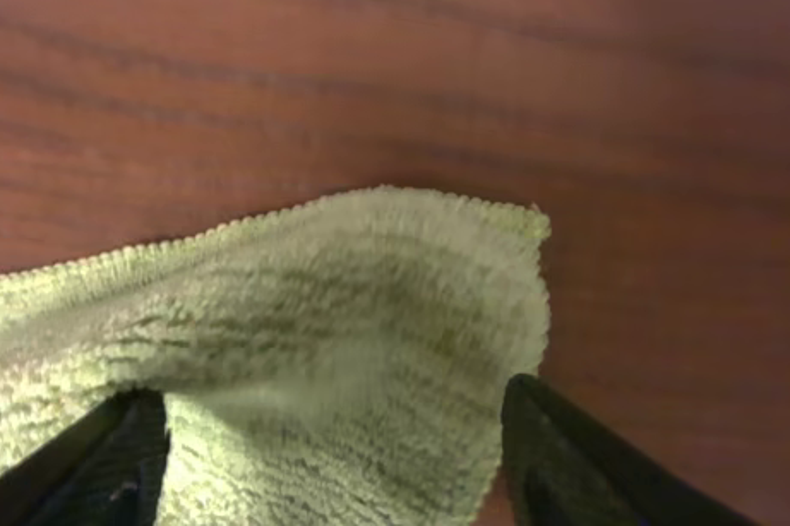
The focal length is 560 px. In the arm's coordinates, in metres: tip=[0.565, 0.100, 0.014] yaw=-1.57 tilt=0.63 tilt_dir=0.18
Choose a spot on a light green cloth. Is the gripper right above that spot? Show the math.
Light green cloth: pixel (329, 326)
Spot straight below the gripper: (339, 402)
Gap right in the image ≈ -0.002 m
Gap up in the image ≈ 0.016 m
Image right, in the arm's axes = (cos(yaw), sin(yaw)) = (cos(-1.57), sin(-1.57)) = (0.001, -1.000)
Image up, in the arm's axes = (-sin(yaw), cos(yaw)) = (1.000, 0.001)
Move = gap right × image right + gap up × image up = -0.002 × (0.001, -1.000) + 0.016 × (1.000, 0.001) = (0.016, 0.002) m
Goal = tip + move = (0.565, 0.100) + (0.016, 0.002) = (0.581, 0.102) m
Distance to move = √(0.016² + 0.002²) = 0.016 m
Lined up (within 0.02 m)? 0.016 < 0.02, so yes
